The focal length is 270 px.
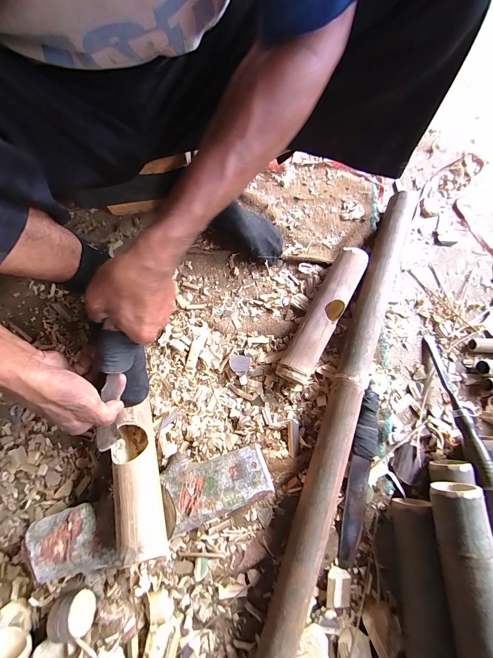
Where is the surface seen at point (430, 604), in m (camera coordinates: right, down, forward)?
(0.242, 0.362, 0.351)

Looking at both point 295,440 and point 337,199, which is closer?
point 295,440

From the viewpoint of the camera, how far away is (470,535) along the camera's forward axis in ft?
1.058

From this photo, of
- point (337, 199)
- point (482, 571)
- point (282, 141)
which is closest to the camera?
point (282, 141)

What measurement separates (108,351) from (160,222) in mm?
157

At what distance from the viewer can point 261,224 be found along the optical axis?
1.737ft

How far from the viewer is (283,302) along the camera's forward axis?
0.510 meters

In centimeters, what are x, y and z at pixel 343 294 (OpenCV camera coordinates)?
(16.5, -5.8, 45.2)

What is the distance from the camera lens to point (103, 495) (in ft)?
1.319

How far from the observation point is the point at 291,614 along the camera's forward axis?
0.331m

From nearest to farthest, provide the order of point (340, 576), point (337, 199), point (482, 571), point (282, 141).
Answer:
1. point (282, 141)
2. point (482, 571)
3. point (340, 576)
4. point (337, 199)

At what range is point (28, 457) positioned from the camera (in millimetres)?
420

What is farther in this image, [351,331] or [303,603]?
[351,331]

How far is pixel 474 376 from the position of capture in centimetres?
47.5

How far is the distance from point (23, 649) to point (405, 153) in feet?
2.739

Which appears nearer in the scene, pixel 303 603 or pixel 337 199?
pixel 303 603

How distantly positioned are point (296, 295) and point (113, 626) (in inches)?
22.15

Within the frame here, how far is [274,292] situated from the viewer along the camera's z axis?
0.517 m

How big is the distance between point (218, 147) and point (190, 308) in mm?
305

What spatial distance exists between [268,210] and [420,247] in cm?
32.5

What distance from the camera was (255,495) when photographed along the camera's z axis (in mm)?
370

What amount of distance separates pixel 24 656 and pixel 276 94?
2.189ft

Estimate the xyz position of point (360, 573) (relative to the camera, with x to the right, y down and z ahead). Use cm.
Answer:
(16.7, 35.6, 39.0)
